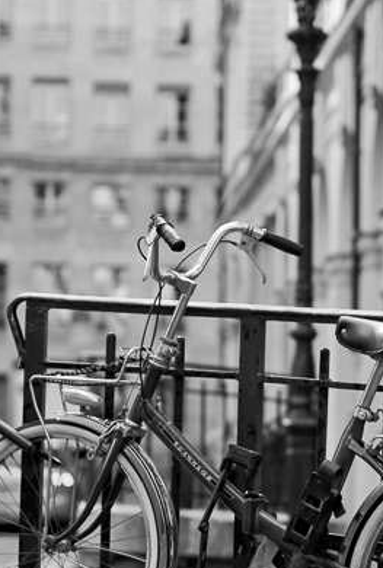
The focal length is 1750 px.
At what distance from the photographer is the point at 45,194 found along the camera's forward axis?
68456 millimetres

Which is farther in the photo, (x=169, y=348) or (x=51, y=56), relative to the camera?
(x=51, y=56)

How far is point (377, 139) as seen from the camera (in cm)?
2149

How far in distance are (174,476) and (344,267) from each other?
17.3m

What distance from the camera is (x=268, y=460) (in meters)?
13.8

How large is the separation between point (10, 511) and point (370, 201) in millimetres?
16363

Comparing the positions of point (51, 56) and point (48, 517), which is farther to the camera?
point (51, 56)

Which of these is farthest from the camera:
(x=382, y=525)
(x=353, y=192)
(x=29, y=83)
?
(x=29, y=83)

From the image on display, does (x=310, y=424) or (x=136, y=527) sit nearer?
(x=136, y=527)

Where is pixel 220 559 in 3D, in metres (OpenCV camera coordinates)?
(0.19, 1.82, 11.50)

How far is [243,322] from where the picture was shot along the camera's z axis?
17.3 ft

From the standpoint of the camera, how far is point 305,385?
5.06m

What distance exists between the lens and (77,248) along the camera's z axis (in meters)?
68.1

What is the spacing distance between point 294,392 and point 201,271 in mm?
11068

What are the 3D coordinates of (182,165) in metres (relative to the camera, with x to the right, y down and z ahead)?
(-0.33, -4.63, 68.72)

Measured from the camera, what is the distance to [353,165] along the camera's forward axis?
2185 centimetres

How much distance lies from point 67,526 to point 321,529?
868 millimetres

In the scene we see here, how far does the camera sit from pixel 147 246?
5.36 metres

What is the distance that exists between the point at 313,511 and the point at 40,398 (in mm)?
999

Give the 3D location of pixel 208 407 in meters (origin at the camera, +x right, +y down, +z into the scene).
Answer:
(0.17, 1.21, 17.17)

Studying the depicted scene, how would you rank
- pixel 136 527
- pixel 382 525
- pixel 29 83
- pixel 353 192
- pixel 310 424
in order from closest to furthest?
pixel 382 525, pixel 136 527, pixel 310 424, pixel 353 192, pixel 29 83

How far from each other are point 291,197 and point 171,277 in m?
24.3

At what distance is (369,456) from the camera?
15.8ft
